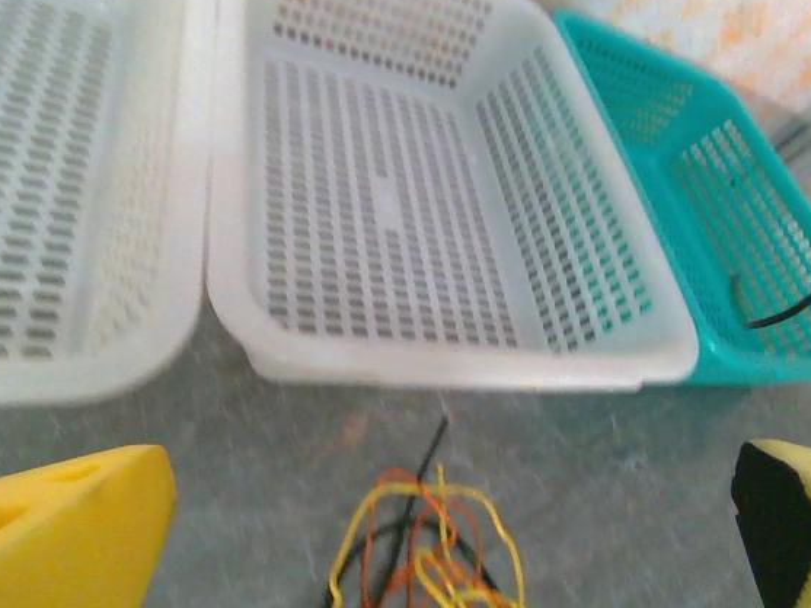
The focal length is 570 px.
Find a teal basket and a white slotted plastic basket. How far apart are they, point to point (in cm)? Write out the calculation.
Teal basket: at (749, 248), depth ≈ 56.4 cm
White slotted plastic basket: at (428, 221), depth ≈ 41.6 cm
Gap in the image plane ≈ 31.4 cm
Depth gap = 56.4 - 41.6 = 14.8 cm
Total distance = √(gap in the image plane² + depth gap²) = √(31.4² + 14.8²) = 34.7 cm
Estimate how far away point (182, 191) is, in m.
0.216
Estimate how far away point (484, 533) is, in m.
0.311
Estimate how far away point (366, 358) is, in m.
0.214
